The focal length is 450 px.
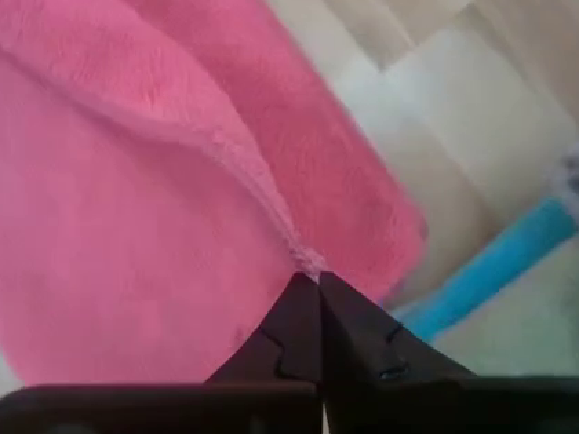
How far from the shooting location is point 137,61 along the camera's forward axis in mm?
154

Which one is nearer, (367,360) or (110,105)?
(367,360)

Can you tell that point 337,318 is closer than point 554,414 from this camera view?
No

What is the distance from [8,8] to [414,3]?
14.8 centimetres

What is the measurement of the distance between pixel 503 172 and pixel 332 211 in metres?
0.064

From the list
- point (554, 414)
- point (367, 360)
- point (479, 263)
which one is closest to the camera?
point (554, 414)

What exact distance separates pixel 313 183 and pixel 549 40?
10.2 centimetres

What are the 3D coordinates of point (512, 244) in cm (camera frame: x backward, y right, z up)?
(-14.6, 7.1, -0.9)

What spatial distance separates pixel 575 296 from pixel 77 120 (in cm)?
16.6

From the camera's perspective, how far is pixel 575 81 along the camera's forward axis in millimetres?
166

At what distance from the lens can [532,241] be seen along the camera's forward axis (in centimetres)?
14.2

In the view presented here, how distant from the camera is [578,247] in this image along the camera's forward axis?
0.396 ft

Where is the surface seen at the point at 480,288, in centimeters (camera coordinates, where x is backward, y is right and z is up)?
(-14.1, 5.9, -2.2)

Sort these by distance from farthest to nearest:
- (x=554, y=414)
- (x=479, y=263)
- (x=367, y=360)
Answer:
(x=479, y=263)
(x=367, y=360)
(x=554, y=414)

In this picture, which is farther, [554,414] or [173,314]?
[173,314]

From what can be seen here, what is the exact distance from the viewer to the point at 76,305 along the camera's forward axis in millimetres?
162

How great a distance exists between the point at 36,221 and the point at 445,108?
6.20 inches

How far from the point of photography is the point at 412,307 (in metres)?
0.158

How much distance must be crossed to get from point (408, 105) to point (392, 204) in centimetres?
3.8

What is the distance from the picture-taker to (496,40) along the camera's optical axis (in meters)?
0.167

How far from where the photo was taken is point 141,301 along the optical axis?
16.1cm

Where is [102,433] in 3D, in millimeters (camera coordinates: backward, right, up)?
(-36, -15, -18)

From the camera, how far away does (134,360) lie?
0.527 ft
